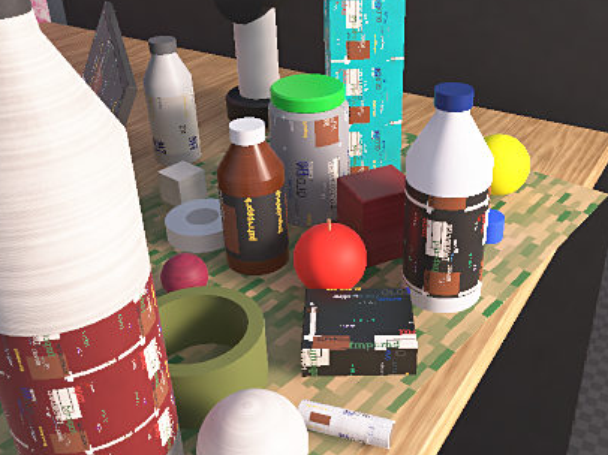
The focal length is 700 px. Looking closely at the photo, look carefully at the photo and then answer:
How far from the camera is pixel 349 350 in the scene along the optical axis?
513mm

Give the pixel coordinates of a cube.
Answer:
[181,183]

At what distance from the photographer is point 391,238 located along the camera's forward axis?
638 mm

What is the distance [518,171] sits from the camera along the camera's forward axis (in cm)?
71.0

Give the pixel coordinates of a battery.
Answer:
[348,424]

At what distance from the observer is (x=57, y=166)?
1.009ft

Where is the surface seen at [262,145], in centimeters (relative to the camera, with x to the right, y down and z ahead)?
(-3.5, -7.0, 59.9)

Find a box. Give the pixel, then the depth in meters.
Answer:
(367,66), 0.699 meters

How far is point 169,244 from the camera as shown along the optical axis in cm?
69.5

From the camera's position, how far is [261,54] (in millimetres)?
893

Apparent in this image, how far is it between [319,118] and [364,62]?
0.097 m

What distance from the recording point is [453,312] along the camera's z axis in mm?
583

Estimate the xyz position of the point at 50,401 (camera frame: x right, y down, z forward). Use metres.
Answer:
(-0.125, 0.086, 0.364)

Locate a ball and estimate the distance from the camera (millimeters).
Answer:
[508,163], 706 millimeters

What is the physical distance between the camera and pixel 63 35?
52.51 inches
